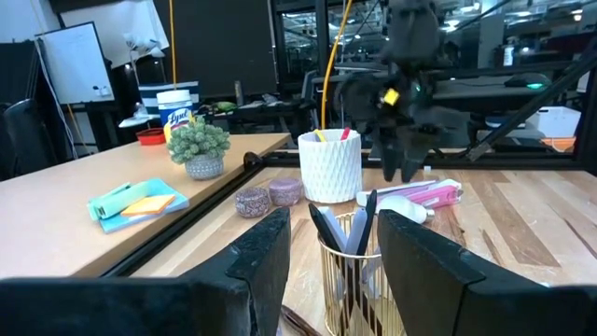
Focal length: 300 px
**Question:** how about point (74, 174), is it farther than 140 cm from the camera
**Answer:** nope

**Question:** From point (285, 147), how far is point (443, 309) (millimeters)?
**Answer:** It's about 997 mm.

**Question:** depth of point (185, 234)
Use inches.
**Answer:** Looks like 20.0 in.

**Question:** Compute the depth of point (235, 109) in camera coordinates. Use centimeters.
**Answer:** Depth: 229.4 cm.

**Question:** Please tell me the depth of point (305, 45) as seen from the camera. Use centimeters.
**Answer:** The depth is 332.8 cm.

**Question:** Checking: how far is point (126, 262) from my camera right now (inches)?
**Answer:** Maybe 16.3 in.

